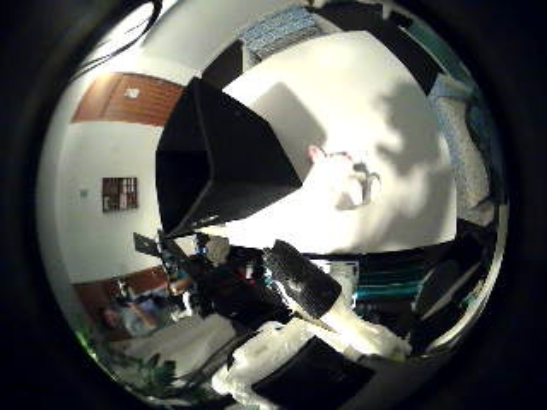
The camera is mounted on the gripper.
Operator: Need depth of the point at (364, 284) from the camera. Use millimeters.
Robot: 300 mm
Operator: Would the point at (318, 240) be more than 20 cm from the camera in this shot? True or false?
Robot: true
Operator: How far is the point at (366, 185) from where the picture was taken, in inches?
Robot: 9.4 in
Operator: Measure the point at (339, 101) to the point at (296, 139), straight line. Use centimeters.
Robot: 17.2 cm
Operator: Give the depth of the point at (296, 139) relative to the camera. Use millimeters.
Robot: 359 mm
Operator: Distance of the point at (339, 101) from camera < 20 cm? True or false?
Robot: false
